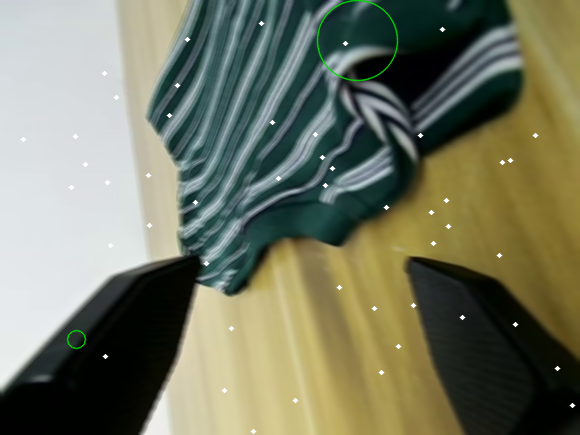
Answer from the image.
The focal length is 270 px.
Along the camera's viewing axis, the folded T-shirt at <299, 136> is 13.6 centimeters out.
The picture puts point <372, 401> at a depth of 11.7 centimeters.
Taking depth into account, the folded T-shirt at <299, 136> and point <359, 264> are 6.9 centimeters apart.
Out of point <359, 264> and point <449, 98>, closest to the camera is point <449, 98>.
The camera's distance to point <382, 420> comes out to 11.4 centimeters.
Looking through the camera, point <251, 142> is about 18.2 centimeters away.
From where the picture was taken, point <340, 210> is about 11.9 centimeters away.
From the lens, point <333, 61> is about 10.8 centimeters away.
